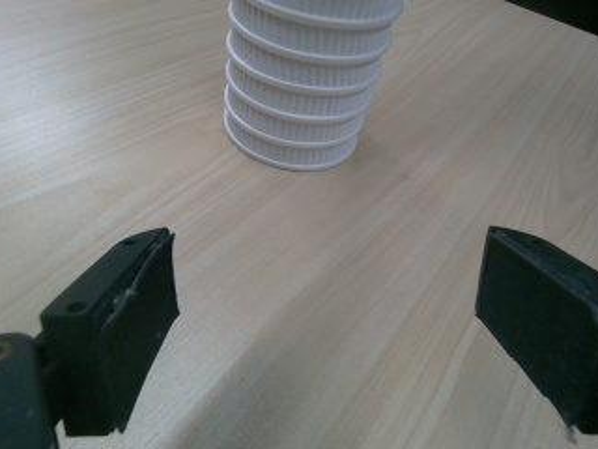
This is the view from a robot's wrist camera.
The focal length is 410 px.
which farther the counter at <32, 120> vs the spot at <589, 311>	the counter at <32, 120>
